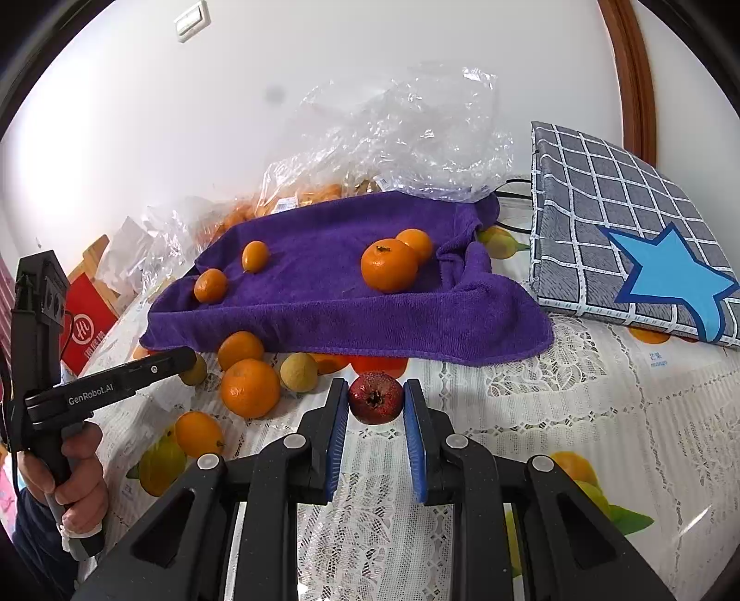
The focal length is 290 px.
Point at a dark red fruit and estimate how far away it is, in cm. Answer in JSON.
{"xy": [376, 398], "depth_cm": 11.4}
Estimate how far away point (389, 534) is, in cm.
10.0
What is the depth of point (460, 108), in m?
0.243
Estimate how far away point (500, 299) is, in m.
0.150
